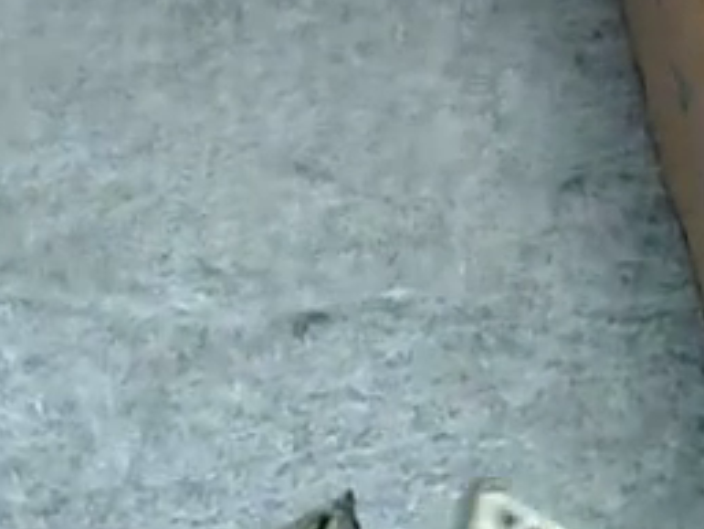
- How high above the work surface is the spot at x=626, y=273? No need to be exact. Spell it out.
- zero millimetres
